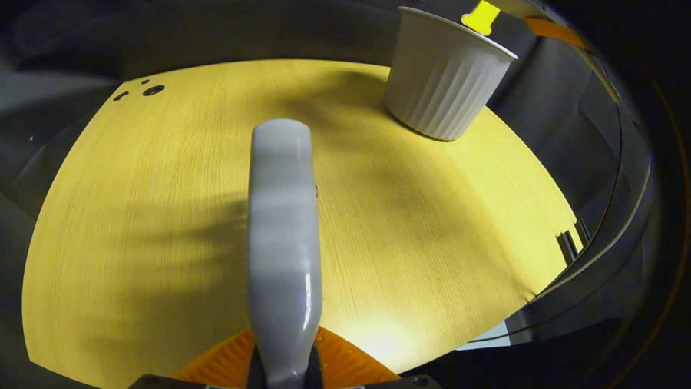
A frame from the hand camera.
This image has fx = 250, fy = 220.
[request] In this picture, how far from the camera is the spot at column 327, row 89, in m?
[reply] About 0.480m
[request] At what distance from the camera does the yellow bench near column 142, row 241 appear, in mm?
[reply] About 199mm
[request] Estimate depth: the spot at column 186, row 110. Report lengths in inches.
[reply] About 14.1in
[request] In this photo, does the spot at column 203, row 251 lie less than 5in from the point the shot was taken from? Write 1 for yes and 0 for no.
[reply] 0
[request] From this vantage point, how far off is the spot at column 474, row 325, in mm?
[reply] About 234mm
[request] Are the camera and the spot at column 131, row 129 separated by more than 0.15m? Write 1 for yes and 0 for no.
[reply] 1
